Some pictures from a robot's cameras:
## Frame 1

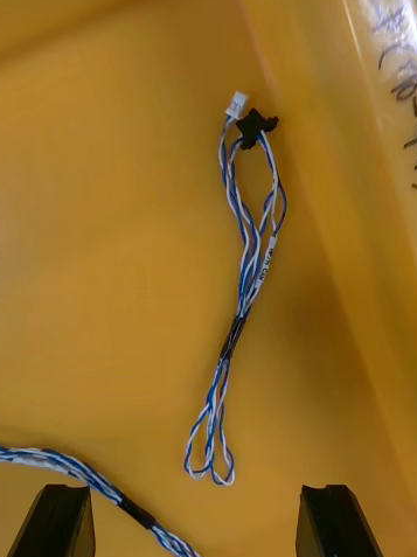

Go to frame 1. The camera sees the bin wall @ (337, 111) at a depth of 0.127 m.
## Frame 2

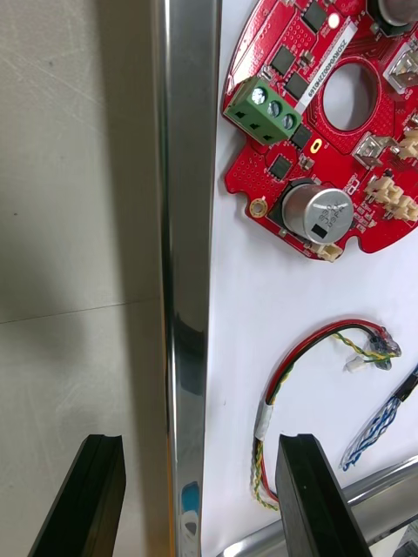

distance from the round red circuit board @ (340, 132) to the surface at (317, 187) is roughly 0.021 m
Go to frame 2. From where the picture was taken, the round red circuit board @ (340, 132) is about 0.110 m away.
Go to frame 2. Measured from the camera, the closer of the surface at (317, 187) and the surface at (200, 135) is the surface at (200, 135).
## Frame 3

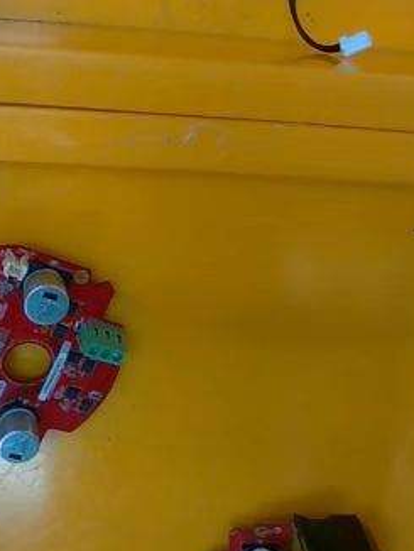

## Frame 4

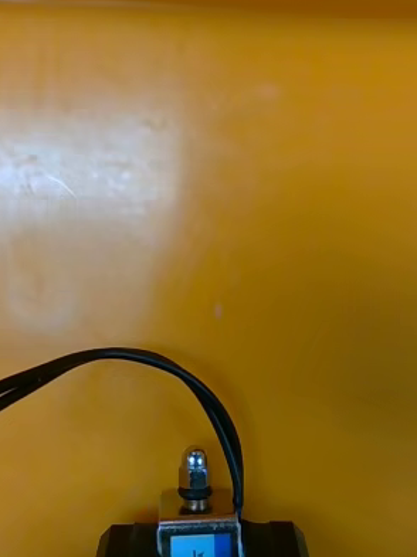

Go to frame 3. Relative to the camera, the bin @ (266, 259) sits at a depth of 0.268 m.
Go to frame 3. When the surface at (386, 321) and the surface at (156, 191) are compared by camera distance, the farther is the surface at (386, 321).
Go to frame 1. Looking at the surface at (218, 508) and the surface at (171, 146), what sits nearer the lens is the surface at (171, 146).
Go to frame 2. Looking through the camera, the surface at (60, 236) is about 0.097 m away.
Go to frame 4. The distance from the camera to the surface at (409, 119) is 0.105 m.
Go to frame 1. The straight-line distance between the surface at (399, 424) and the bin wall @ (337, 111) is 0.134 m.
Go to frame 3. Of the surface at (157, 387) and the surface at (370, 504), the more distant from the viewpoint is the surface at (370, 504).
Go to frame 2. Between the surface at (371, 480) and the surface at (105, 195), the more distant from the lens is the surface at (371, 480).
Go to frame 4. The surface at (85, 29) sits 0.106 m from the camera.
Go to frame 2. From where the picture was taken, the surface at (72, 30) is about 0.078 m away.
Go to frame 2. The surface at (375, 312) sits 0.174 m from the camera.
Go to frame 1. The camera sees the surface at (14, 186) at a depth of 0.164 m.
